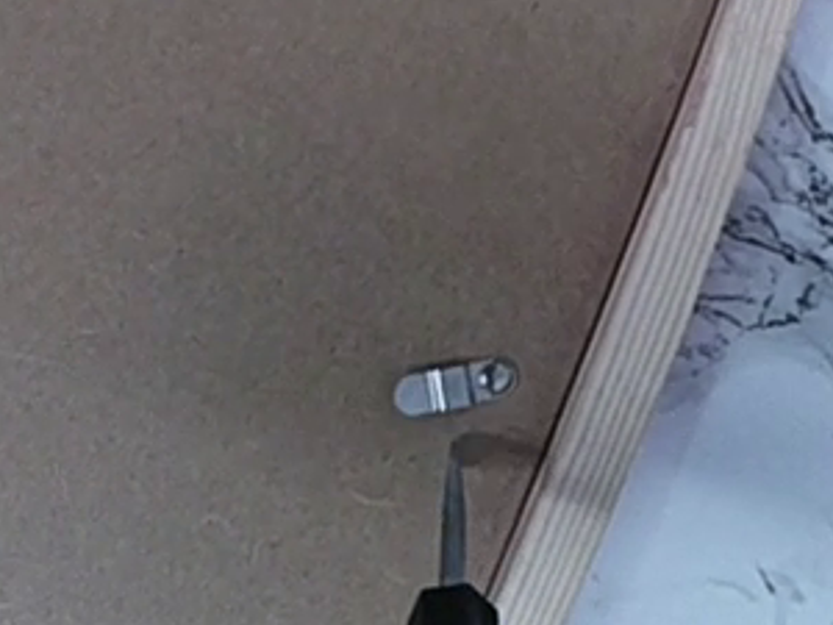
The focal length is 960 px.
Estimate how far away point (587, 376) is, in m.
0.178
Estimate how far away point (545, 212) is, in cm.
17.8
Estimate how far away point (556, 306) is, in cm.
18.0
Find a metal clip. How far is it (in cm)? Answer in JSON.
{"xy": [453, 384], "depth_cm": 18.0}
